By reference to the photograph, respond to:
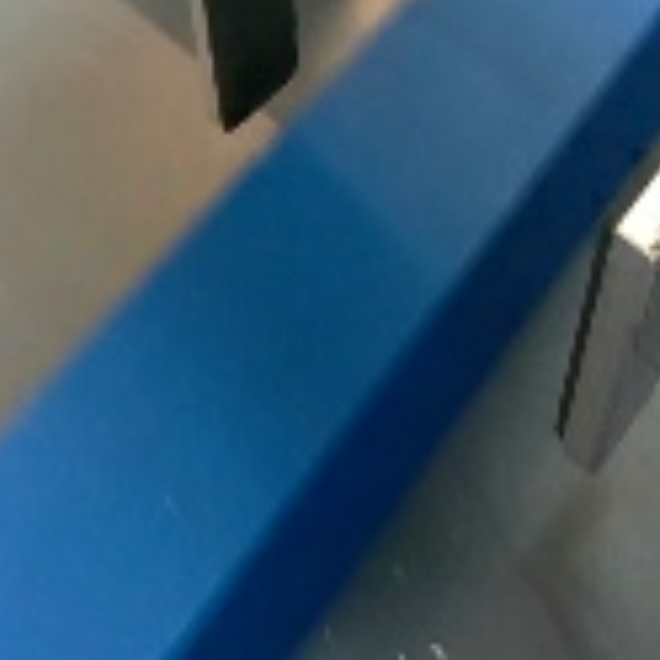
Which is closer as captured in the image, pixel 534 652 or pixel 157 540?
pixel 157 540

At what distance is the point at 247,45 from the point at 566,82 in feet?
0.19

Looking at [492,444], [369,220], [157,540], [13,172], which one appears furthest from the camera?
[13,172]

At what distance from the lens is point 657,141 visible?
7.23 inches

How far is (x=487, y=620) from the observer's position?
137 mm

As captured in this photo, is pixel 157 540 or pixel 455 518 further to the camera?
pixel 455 518

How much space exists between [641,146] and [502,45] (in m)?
0.05

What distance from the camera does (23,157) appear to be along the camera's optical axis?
192 mm

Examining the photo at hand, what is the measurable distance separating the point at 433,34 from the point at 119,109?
0.272 ft

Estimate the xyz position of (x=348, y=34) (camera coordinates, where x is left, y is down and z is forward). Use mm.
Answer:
(-5, -53, 204)

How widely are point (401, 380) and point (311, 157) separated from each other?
0.03m

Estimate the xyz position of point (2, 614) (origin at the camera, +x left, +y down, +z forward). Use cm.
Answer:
(4.1, 2.7, 10.5)

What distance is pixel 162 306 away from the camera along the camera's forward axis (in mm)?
125

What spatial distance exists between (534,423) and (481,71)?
0.160ft

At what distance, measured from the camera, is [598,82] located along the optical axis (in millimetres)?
141

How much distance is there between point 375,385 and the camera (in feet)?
0.38

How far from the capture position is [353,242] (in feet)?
0.42

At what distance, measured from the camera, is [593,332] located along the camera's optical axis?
4.90 inches

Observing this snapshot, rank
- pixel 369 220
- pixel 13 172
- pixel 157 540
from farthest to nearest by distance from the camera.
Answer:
pixel 13 172 → pixel 369 220 → pixel 157 540

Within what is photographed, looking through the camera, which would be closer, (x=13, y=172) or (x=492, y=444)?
(x=492, y=444)

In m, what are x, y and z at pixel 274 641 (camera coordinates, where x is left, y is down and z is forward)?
(0.009, 0.036, 0.126)

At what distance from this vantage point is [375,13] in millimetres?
207
